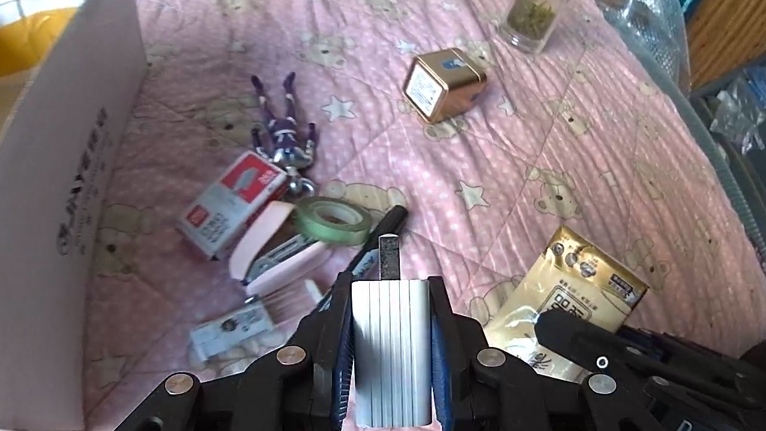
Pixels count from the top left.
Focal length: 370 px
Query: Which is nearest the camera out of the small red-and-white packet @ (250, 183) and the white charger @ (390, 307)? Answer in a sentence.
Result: Comparing how far the small red-and-white packet @ (250, 183) and the white charger @ (390, 307) are from the camera, the nearer is the white charger.
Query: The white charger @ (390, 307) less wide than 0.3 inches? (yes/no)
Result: no
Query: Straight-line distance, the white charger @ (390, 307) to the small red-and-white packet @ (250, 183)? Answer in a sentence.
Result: The vector from the white charger @ (390, 307) to the small red-and-white packet @ (250, 183) has a length of 6.3 inches.
